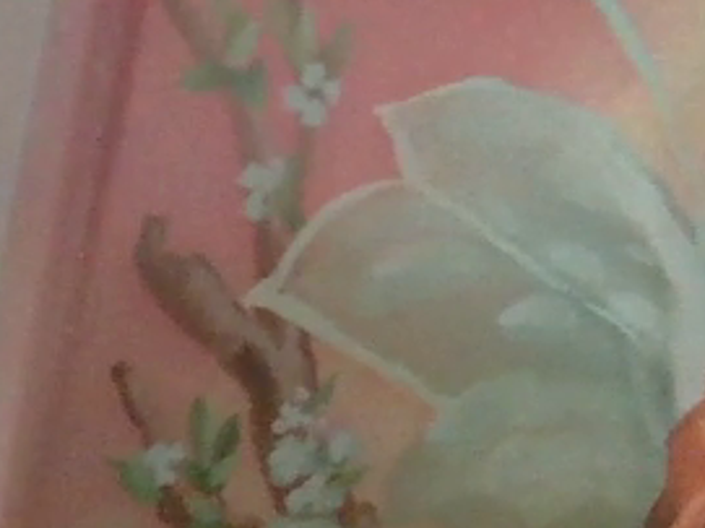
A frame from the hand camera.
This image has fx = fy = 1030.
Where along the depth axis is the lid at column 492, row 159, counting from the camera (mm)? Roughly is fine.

About 82 mm.

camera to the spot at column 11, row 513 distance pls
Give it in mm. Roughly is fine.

About 72 mm.

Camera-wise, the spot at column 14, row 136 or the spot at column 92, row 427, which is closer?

The spot at column 92, row 427.

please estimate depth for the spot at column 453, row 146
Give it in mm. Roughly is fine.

About 80 mm.

